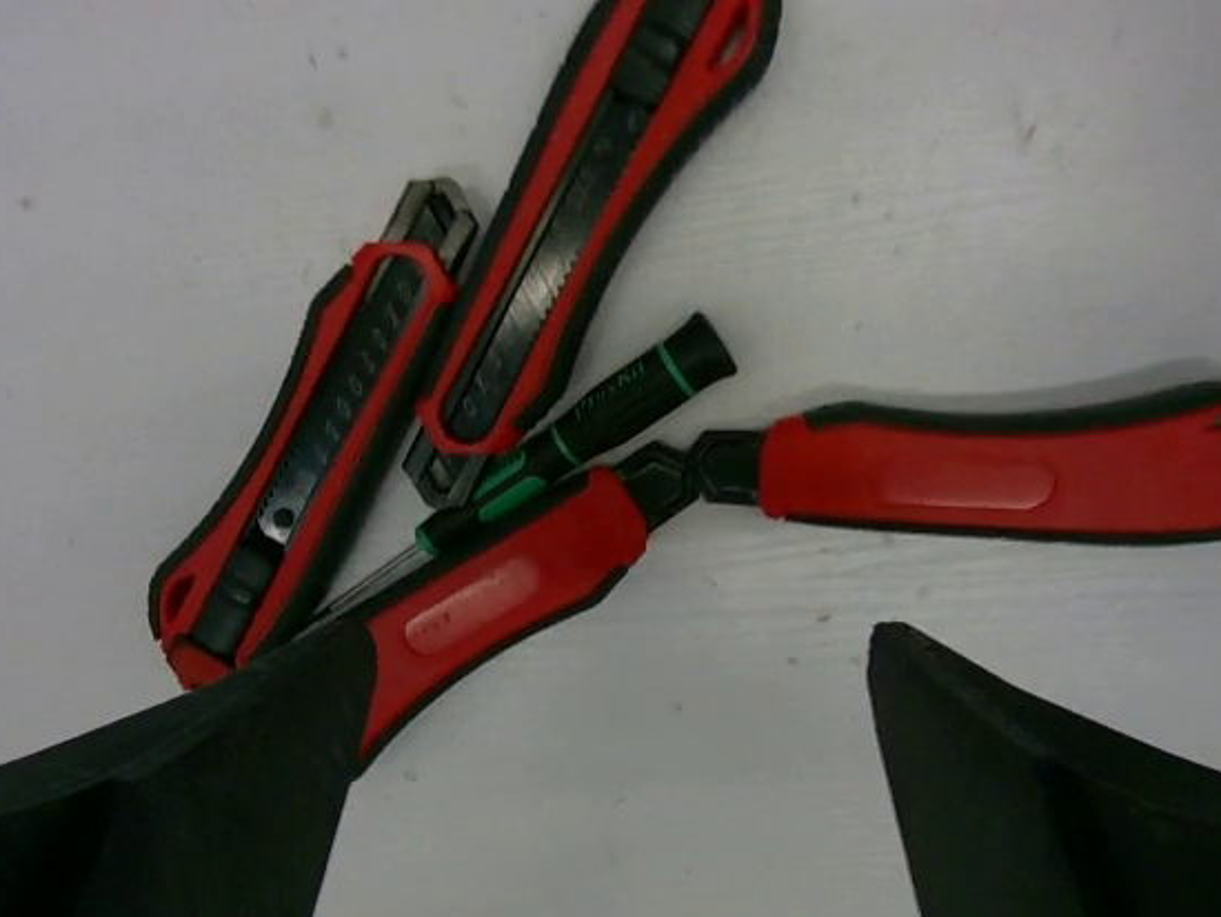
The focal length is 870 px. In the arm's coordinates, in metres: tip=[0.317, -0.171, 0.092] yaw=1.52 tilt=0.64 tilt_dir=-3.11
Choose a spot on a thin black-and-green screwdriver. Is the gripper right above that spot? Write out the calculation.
Thin black-and-green screwdriver: pixel (604, 409)
Where the gripper would land: (651, 530)
Offset right in the picture ≈ -0.011 m
Offset up in the picture ≈ 0.032 m
Picture right, in the arm's axes = (cos(yaw), sin(yaw)) = (cos(1.52), sin(1.52)) = (0.051, 0.999)
Picture up, in the arm's axes = (-sin(yaw), cos(yaw)) = (-0.999, 0.051)
Move = offset right * picture right + offset up * picture up = -0.011 * (0.051, 0.999) + 0.032 * (-0.999, 0.051) = (-0.033, -0.009) m
New position = tip + move = (0.317, -0.171) + (-0.033, -0.009) = (0.284, -0.180) m
Distance to move = sqrt((-0.033)^2 + (-0.009)^2) = 0.034 m
Lined up (within 0.02 m)? 0.034 >= 0.02, so no
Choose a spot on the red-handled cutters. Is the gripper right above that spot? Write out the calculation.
Red-handled cutters: pixel (1046, 471)
Where the gripper would land: (651, 530)
Offset right in the picture ≈ 0.098 m
Offset up in the picture ≈ 0.017 m
Picture right, in the arm's axes = (cos(yaw), sin(yaw)) = (cos(1.52), sin(1.52)) = (0.051, 0.999)
Picture up, in the arm's axes = (-sin(yaw), cos(yaw)) = (-0.999, 0.051)
Move = offset right * picture right + offset up * picture up = 0.098 * (0.051, 0.999) + 0.017 * (-0.999, 0.051) = (-0.012, 0.099) m
New position = tip + move = (0.317, -0.171) + (-0.012, 0.099) = (0.305, -0.072) m
Distance to move = sqrt((-0.012)^2 + 0.099^2) = 0.100 m
Lined up (within 0.02 m)? 0.100 >= 0.02, so no
